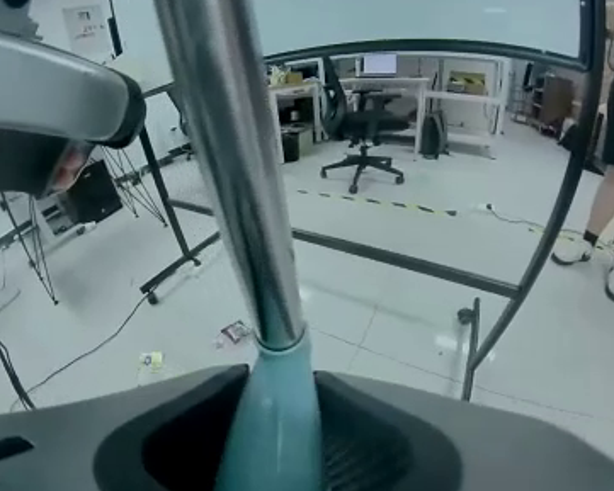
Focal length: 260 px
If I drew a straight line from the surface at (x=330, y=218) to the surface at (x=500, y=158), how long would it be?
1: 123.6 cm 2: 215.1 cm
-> 2
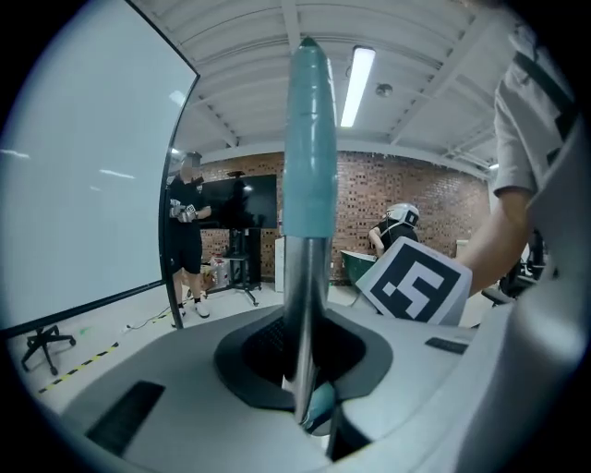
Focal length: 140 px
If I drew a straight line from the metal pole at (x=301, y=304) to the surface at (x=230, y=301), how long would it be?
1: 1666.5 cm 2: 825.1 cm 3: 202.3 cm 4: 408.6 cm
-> 3
